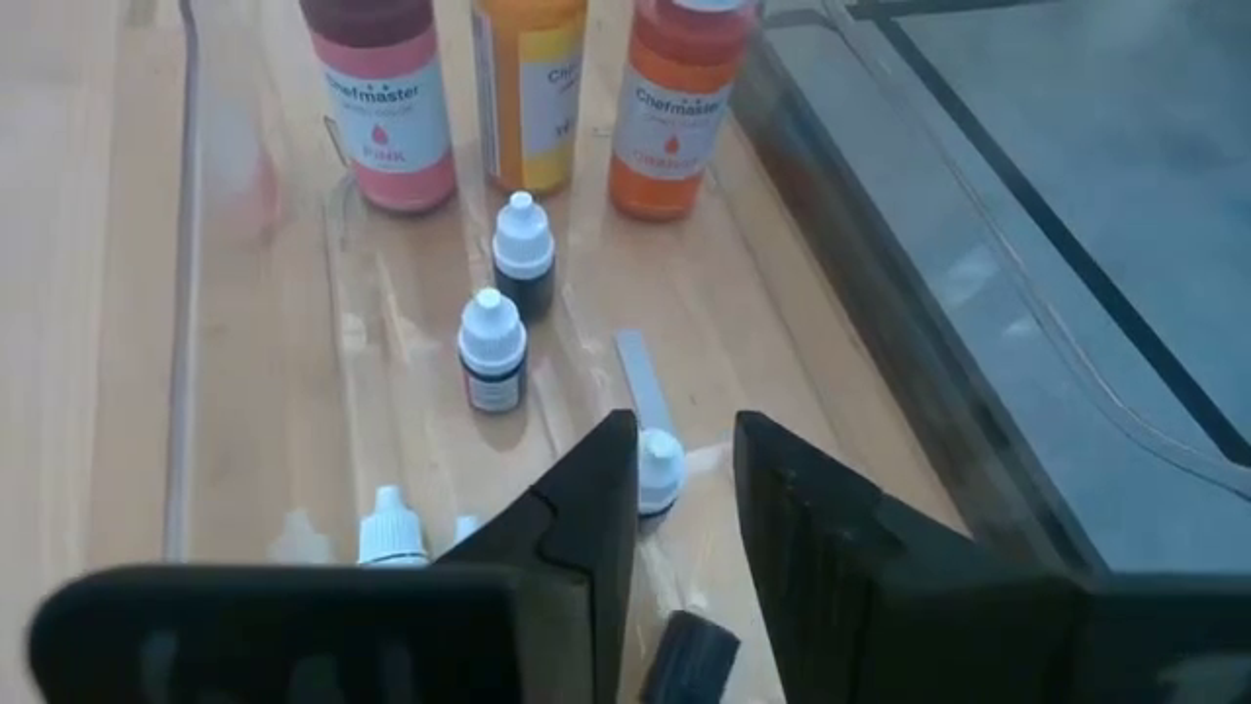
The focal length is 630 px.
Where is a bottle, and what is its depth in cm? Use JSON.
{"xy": [689, 32], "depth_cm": 16.9}
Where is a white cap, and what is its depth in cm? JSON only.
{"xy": [522, 245], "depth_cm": 16.5}
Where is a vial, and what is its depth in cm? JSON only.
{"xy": [493, 331], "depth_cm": 15.4}
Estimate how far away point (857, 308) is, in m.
0.22
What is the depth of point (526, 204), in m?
0.16
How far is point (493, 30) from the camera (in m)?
0.17
